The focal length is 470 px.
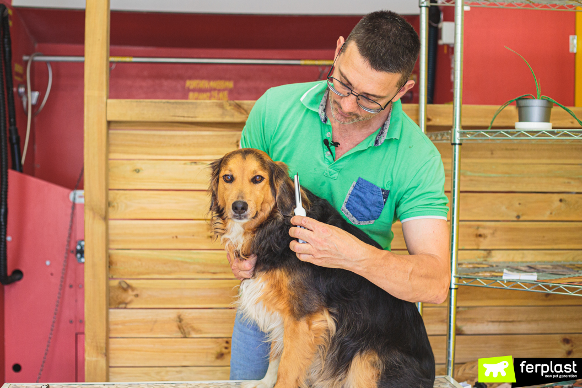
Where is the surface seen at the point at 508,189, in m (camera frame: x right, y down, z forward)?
(1.13, -0.02, 2.45)

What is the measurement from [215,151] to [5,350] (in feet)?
5.45

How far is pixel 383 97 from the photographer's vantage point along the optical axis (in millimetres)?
1409

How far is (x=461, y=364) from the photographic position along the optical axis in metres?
2.46

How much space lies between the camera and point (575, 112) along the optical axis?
7.61 feet

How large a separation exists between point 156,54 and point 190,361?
2307 mm

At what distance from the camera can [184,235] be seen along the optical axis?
2.32 meters

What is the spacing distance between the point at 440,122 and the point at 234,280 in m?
1.28

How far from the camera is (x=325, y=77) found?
11.4ft

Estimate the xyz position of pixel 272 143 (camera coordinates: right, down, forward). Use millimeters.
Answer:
(-67, -182, 1696)

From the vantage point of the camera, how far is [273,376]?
152 centimetres

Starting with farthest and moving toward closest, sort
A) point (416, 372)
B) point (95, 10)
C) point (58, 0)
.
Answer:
point (58, 0) > point (95, 10) > point (416, 372)

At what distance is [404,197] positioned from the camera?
1.58 m

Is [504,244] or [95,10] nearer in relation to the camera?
[95,10]

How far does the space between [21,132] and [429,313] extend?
2.87 m

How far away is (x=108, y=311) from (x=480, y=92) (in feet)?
7.84

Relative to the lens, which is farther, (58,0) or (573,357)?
(58,0)

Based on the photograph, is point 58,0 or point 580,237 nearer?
point 580,237

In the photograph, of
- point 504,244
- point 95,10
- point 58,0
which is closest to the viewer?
point 95,10

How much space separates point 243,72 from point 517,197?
214cm

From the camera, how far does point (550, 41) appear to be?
9.08 ft

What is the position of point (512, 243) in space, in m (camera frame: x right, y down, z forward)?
(1.15, 0.26, 2.46)

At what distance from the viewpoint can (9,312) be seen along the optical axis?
2.61 metres
